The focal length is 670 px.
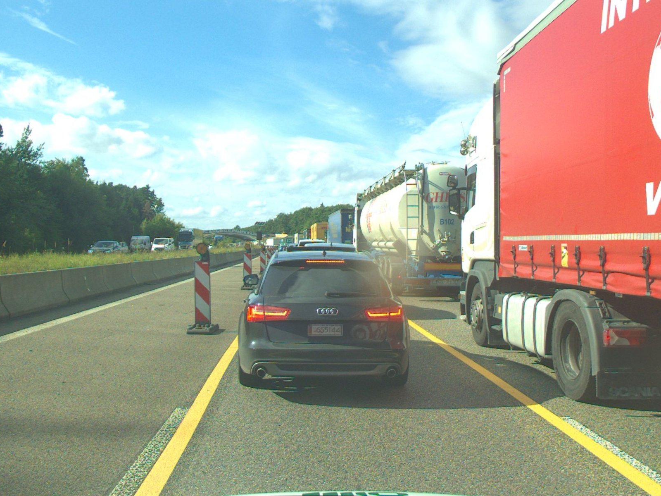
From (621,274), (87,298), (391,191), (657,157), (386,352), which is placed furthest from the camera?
(391,191)

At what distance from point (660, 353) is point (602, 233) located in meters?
1.17

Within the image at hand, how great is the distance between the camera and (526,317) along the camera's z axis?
838 centimetres

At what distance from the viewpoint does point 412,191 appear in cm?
1888

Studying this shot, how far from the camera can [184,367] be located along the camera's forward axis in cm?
839

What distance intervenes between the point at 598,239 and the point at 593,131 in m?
0.98

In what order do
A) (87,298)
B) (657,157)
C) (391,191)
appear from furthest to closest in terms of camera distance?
(391,191), (87,298), (657,157)

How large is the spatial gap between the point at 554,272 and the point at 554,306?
0.45m

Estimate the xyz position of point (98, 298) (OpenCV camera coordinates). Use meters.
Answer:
(-6.53, 1.35, 18.65)

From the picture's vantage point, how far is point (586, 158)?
6504 mm

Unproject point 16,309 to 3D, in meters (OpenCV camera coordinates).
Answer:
(-6.46, 1.21, 13.63)

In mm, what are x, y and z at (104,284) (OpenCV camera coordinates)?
(-6878, 1073, 20172)

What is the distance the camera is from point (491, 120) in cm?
996

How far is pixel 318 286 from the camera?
21.7 ft

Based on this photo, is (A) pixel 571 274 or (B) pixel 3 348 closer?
(A) pixel 571 274

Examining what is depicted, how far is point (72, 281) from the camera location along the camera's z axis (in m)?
17.6

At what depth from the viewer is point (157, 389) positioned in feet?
23.2

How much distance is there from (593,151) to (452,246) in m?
12.3

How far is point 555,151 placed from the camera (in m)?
7.16

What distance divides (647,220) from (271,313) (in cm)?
342

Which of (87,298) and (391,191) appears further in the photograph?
(391,191)

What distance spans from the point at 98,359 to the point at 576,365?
5946mm

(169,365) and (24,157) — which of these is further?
(24,157)
